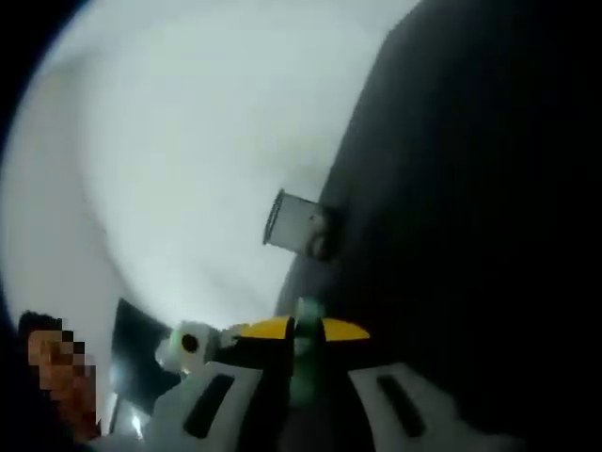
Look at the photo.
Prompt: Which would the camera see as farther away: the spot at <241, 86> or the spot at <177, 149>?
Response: spot at <177, 149>

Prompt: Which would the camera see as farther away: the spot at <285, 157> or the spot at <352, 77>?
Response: spot at <285, 157>

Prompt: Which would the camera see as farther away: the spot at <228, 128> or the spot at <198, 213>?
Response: spot at <198, 213>

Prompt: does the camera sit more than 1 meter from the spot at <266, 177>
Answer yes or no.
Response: no

